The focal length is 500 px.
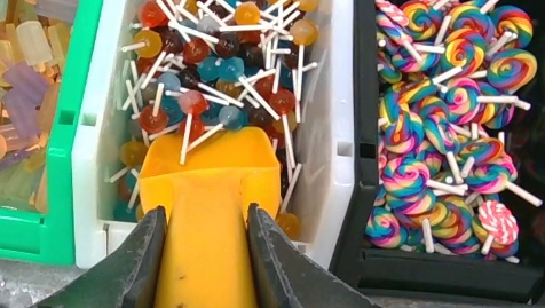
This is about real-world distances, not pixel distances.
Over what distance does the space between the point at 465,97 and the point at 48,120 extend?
0.23 meters

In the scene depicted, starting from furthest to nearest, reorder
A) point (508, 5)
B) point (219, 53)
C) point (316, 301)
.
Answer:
point (508, 5)
point (219, 53)
point (316, 301)

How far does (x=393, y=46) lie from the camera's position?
0.29 metres

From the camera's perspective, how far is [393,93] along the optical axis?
0.871 ft

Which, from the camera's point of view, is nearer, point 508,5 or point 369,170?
point 369,170

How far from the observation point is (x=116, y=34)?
0.22m

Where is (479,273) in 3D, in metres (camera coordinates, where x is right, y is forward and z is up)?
(0.099, 0.252, -0.058)

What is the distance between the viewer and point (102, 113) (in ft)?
0.68

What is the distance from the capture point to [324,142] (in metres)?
0.23

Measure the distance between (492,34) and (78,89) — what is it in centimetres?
22.5

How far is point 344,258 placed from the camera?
0.23 metres

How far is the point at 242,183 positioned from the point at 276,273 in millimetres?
80

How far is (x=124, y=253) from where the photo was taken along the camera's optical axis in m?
0.10

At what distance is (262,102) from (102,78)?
0.09 meters

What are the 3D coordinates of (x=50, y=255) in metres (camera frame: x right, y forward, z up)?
(-0.105, 0.222, -0.048)

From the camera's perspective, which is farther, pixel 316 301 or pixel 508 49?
pixel 508 49

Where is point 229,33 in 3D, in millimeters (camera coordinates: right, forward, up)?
(-24, 269, 65)

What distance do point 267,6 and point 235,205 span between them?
6.72 inches

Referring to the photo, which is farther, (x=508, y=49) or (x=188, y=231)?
(x=508, y=49)

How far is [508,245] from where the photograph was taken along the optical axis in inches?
10.70

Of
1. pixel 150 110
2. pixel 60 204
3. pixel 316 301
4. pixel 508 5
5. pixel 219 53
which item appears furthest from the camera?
pixel 508 5

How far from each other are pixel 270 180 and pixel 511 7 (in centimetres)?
18.7

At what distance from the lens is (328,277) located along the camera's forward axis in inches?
3.76
